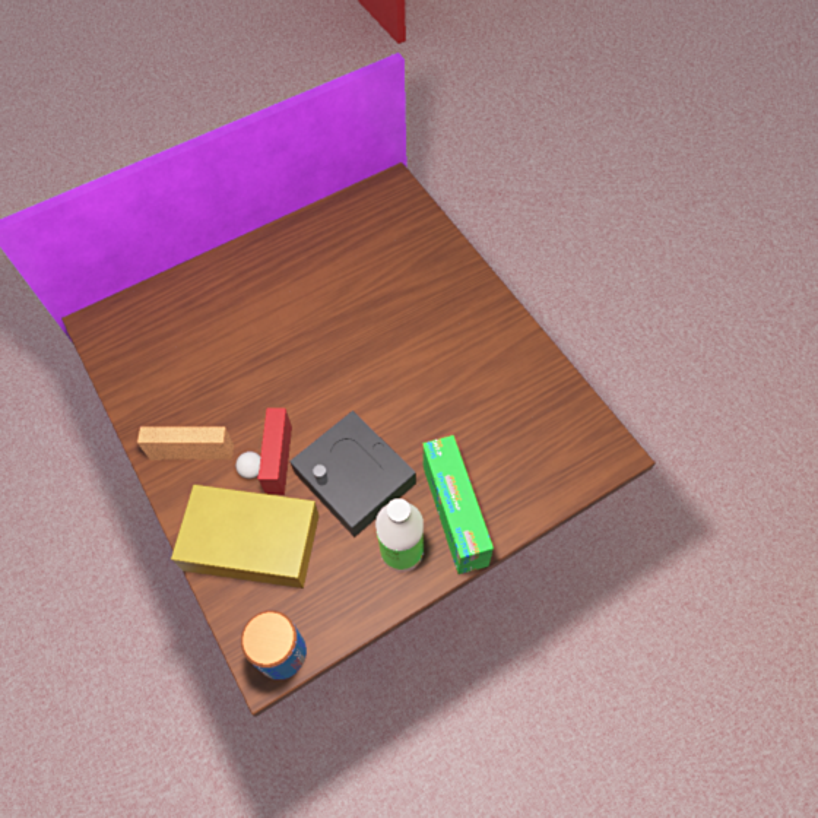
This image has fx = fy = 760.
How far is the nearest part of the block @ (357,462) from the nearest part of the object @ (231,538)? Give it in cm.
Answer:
About 1.6cm
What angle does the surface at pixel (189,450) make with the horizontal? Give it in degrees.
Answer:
About 90°
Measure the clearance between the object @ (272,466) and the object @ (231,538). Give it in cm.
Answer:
About 2.1cm
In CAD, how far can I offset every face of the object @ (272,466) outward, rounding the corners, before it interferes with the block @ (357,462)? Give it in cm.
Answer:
About 1.1cm
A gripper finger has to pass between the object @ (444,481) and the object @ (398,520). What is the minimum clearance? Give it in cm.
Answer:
About 3.9cm
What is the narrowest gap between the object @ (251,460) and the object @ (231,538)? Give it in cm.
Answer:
About 3.8cm
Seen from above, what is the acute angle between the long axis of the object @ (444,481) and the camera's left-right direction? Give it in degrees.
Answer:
About 74°
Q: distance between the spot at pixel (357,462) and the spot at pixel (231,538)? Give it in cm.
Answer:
About 22.2cm
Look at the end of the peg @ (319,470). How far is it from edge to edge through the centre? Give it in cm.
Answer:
About 1.8cm
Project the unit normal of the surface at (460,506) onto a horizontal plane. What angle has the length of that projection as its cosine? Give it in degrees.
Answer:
About 90°
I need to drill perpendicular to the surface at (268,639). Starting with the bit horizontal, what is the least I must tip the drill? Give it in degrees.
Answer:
About 90°
